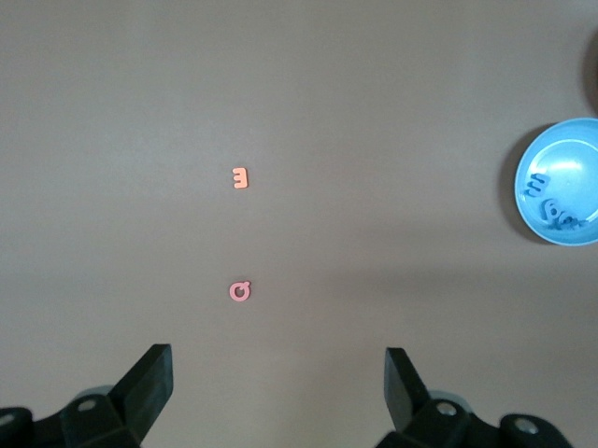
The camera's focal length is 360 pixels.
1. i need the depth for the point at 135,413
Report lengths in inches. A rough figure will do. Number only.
5
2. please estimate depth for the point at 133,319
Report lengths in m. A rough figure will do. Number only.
0.62
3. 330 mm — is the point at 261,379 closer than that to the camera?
No.
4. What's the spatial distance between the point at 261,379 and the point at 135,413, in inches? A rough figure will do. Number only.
21
